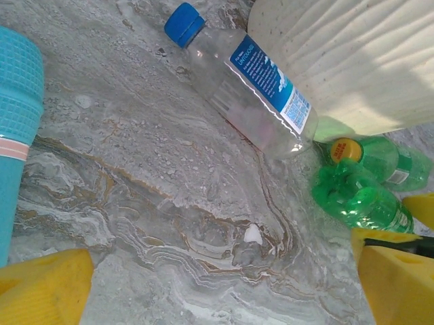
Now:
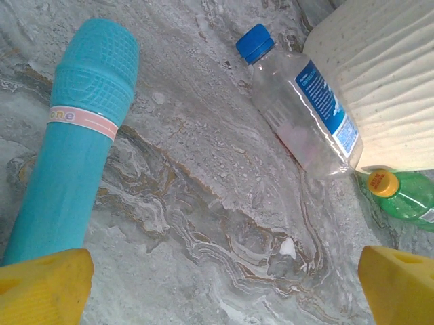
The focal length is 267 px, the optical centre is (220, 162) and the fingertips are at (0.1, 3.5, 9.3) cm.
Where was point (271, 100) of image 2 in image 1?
[216, 83]
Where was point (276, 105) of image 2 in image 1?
[223, 88]
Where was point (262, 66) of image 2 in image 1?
[197, 48]
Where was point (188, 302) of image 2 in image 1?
[147, 311]
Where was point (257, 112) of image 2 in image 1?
[202, 99]
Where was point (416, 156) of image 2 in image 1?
[372, 121]
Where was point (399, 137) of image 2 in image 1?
[352, 104]
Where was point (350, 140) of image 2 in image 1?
[301, 115]
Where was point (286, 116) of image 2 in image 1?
[235, 98]
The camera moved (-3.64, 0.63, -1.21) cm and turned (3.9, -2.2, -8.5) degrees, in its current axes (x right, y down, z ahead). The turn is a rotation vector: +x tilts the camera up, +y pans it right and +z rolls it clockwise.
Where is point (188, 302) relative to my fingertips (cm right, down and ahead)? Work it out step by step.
In image 1: (147, 311)
Lens distortion: small
With the camera's turn undone = (147, 311) rotated by (-3.9, 2.2, 8.5) degrees = (132, 322)
Shift in x = 132 - 188 = -56 px
Pixels from centre = 132 - 220 = -88 px
Depth = (focal length * move right - pixels from centre * move ahead) / shift = (267 * (-3.64) - (-88) * (-1.21)) / (-56) = (-971.88 - 106.48) / (-56) = -1078.36 / (-56) = 19.3 cm
Right of the camera = (x - centre x) * depth / focal length = (188 - 220) * 19.3 / 267 = -2.3 cm
Down from the camera = (y - centre y) * depth / focal length = (302 - 162) * 19.3 / 267 = 10.1 cm
From the fingertips = (right, down, depth) - fingertips = (-2.3, 10.1, 19.3) - (0.1, 3.5, 9.3) = (-2.4, 6.6, 10.0) cm
Between the fingers? no
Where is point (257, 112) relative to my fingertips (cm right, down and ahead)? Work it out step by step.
In image 1: (202, 99)
Lens distortion: small
With the camera's turn undone = (202, 99) rotated by (-3.9, 2.2, 8.5) degrees = (220, 117)
Shift in x = 220 - 257 = -37 px
Pixels from centre = 220 - 220 = 0 px
Depth = (focal length * move right - pixels from centre * move ahead) / shift = (267 * (-3.64) - 0 * (-1.21)) / (-37) = (-971.88 - 0) / (-37) = -971.88 / (-37) = 26.3 cm
Right of the camera = (x - centre x) * depth / focal length = (257 - 220) * 26.3 / 267 = 3.6 cm
Down from the camera = (y - centre y) * depth / focal length = (112 - 162) * 26.3 / 267 = -4.9 cm
From the fingertips = (right, down, depth) - fingertips = (3.6, -4.9, 26.3) - (0.1, 3.5, 9.3) = (3.5, -8.4, 17.0) cm
Between the fingers? no
